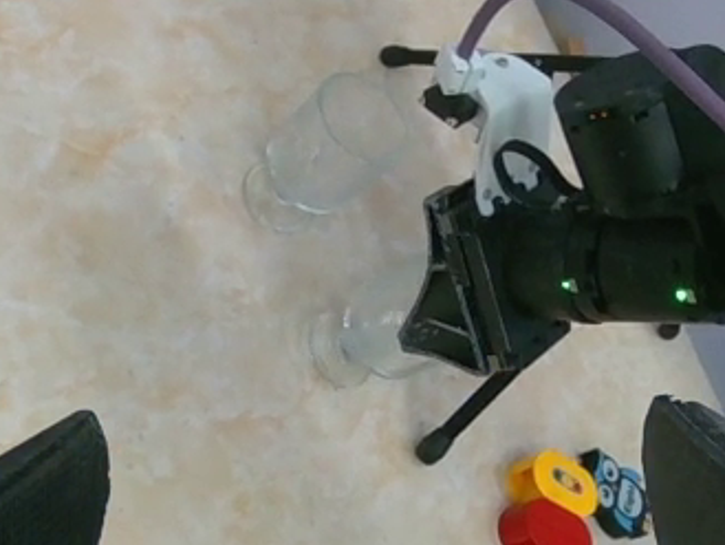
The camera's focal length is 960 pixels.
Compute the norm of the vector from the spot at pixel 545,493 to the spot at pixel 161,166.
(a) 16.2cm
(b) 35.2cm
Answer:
b
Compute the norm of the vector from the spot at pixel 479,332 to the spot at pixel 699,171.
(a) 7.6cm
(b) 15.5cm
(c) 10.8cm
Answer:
b
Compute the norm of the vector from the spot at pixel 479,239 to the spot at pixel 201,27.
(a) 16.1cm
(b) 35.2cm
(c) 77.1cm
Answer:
b
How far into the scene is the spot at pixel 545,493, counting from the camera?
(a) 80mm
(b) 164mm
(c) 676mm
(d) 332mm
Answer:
c
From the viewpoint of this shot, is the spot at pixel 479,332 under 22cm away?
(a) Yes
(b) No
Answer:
b
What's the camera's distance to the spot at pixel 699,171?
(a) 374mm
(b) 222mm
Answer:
a
